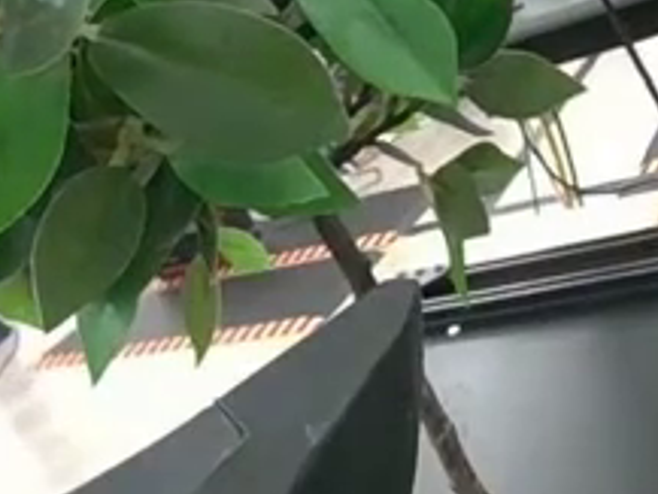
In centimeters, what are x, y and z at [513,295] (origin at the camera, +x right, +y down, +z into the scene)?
(14.7, 3.8, 77.3)

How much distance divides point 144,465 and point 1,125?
124mm

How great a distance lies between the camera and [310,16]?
21.9 centimetres

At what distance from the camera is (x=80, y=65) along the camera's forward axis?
19.0cm

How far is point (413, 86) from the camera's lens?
0.696ft

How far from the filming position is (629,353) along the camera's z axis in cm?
64.5

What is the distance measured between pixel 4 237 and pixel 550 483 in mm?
430

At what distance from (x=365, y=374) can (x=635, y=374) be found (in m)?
0.577

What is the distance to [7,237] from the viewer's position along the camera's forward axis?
0.212m

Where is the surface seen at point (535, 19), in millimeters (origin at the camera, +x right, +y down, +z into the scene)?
(218, -241, 1007)

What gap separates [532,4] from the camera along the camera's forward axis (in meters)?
1.038

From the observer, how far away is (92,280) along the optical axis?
0.214 meters

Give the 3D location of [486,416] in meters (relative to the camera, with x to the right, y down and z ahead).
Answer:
(0.107, 0.113, 0.660)

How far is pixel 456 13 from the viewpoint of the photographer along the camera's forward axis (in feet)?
0.833

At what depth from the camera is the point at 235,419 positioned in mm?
76
